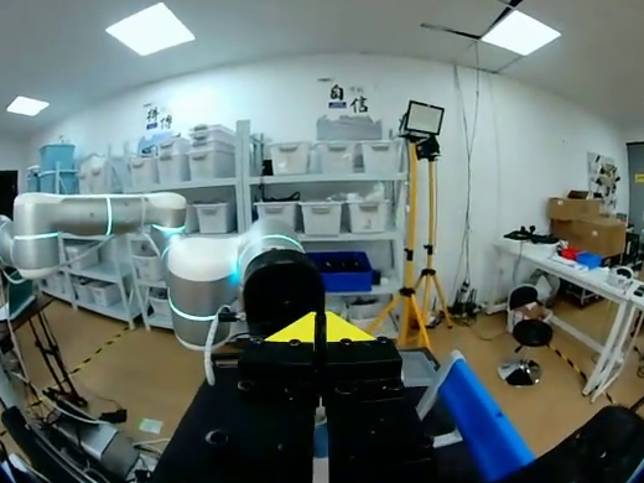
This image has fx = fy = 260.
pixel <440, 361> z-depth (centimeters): 172.1
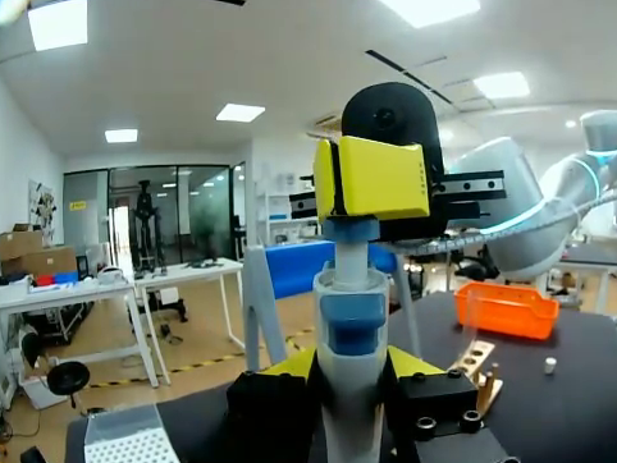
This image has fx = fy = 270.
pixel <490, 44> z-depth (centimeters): 159.1
